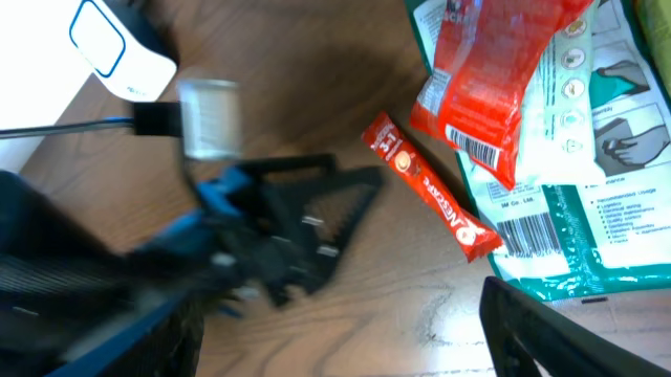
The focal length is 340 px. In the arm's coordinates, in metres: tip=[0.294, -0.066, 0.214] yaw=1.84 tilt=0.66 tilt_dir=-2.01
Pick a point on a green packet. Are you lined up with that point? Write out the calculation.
Green packet: at (585, 234)
Spot straight below the gripper: (464, 227)
Offset right in the image: about 0.079 m
Offset up in the image: about 0.001 m
Image right, in the arm's axes = (cos(yaw), sin(yaw)) = (cos(1.84), sin(1.84)) = (-0.266, 0.964)
Image up, in the arm's axes = (-sin(yaw), cos(yaw)) = (-0.964, -0.266)
Move = offset right * image right + offset up * image up = 0.079 * (-0.266, 0.964) + 0.001 * (-0.964, -0.266) = (-0.022, 0.076) m
New position = tip + move = (0.294, -0.066) + (-0.022, 0.076) = (0.272, 0.010) m
Length of the move = sqrt((-0.022)^2 + 0.076^2) = 0.079 m
Lined up (within 0.02 m)? 0.079 >= 0.02, so no
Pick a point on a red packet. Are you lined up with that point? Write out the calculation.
Red packet: at (478, 240)
Spot straight below the gripper: (464, 227)
Offset right in the image: about 0.010 m
Offset up in the image: about -0.010 m
Image right, in the arm's axes = (cos(yaw), sin(yaw)) = (cos(1.84), sin(1.84)) = (-0.266, 0.964)
Image up, in the arm's axes = (-sin(yaw), cos(yaw)) = (-0.964, -0.266)
Move = offset right * image right + offset up * image up = 0.010 * (-0.266, 0.964) + (-0.010) * (-0.964, -0.266) = (0.007, 0.012) m
New position = tip + move = (0.294, -0.066) + (0.007, 0.012) = (0.301, -0.054) m
Length of the move = sqrt(0.007^2 + 0.012^2) = 0.014 m
Lined up (within 0.02 m)? 0.014 < 0.02, so yes
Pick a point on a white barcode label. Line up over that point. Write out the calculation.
White barcode label: at (527, 231)
Spot straight below the gripper: (464, 227)
Offset right in the image: about 0.044 m
Offset up in the image: about -0.001 m
Image right, in the arm's axes = (cos(yaw), sin(yaw)) = (cos(1.84), sin(1.84)) = (-0.266, 0.964)
Image up, in the arm's axes = (-sin(yaw), cos(yaw)) = (-0.964, -0.266)
Move = offset right * image right + offset up * image up = 0.044 * (-0.266, 0.964) + (-0.001) * (-0.964, -0.266) = (-0.011, 0.043) m
New position = tip + move = (0.294, -0.066) + (-0.011, 0.043) = (0.283, -0.023) m
Length of the move = sqrt((-0.011)^2 + 0.043^2) = 0.044 m
Lined up already (within 0.02 m)? 0.044 >= 0.02, so no
